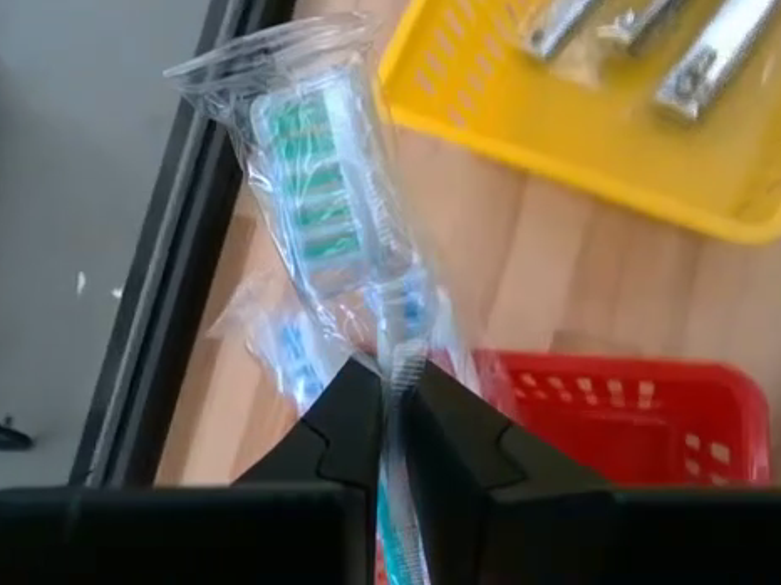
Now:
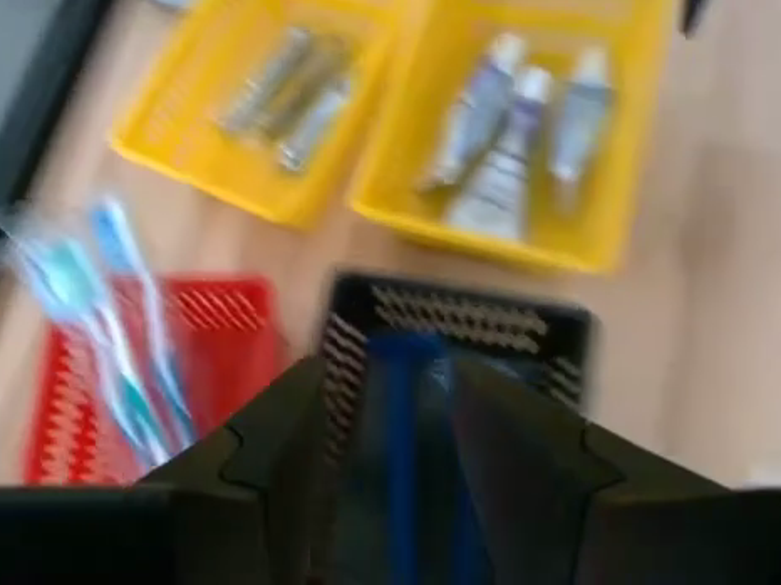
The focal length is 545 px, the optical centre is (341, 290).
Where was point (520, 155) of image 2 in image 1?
out of view
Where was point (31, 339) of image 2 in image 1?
[257, 385]
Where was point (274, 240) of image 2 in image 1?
[644, 243]
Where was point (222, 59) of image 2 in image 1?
out of view
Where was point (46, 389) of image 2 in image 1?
hidden
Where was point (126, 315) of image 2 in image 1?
hidden
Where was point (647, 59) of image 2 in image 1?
out of view
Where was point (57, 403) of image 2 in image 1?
hidden
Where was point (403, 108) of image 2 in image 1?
out of view
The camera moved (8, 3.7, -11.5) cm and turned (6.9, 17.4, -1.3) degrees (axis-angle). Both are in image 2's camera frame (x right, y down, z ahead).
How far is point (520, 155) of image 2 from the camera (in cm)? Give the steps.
Same point in image 1: out of view, so can't triangulate
Estimated depth ≈ 26.9 cm
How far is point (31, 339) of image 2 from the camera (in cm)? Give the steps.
Same point in image 1: (257, 385)
Lens distortion: small
With the camera's turn undone = (257, 385) rotated by (-6.9, -17.4, 1.3) degrees = (64, 464)
Parallax in y = 464 − 339 = 125 px
Pixels from centre = 464 − 290 = 174 px
Depth = (focal length × move down − pixels from centre × move ahead) ÷ parallax = (545 × 3.7 − 174 × (-11.5)) ÷ 125 = (2016.5 − (-2001)) ÷ 125 = 4017.5 ÷ 125 = 32.1 cm
